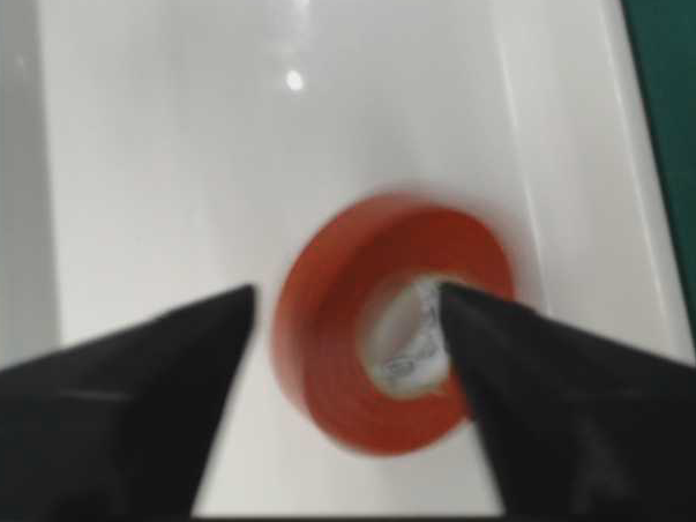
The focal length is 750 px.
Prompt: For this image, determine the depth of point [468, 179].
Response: 26.0 centimeters

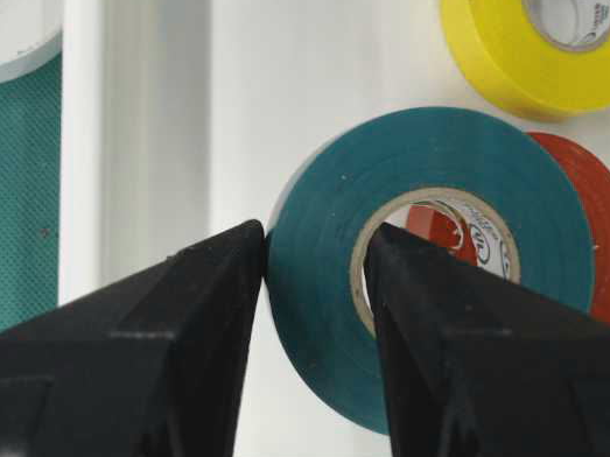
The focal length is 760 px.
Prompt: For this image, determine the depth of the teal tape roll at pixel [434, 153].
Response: 15.2 centimeters

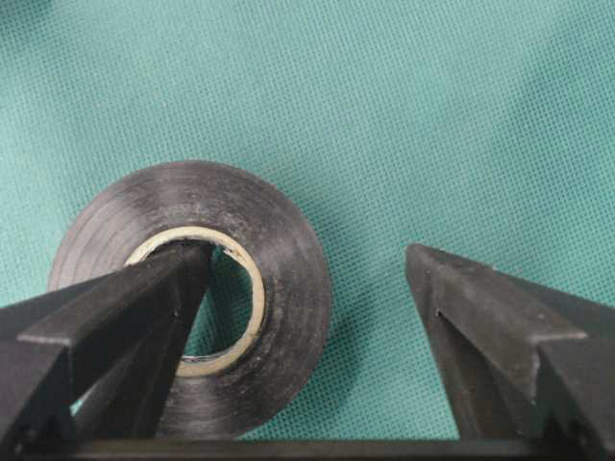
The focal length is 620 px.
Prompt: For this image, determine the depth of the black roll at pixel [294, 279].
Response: 15.7 centimeters

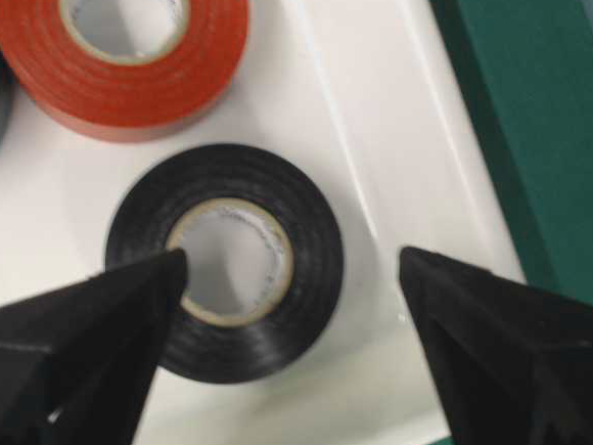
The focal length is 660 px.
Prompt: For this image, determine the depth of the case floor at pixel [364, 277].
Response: 21.7 centimeters

